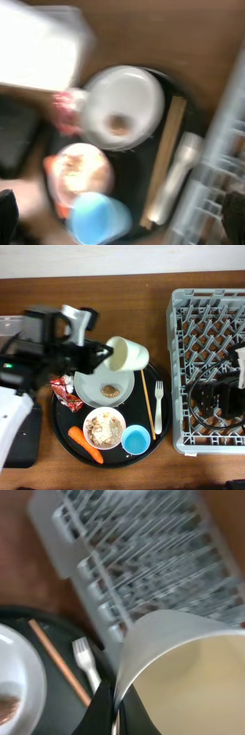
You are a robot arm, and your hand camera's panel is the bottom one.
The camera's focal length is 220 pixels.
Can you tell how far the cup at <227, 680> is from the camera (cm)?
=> 13.3 cm
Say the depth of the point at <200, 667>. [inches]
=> 5.5 in
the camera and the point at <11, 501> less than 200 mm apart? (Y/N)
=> N
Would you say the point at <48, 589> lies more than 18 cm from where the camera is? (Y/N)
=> Y
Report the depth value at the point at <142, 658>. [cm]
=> 8.3 cm
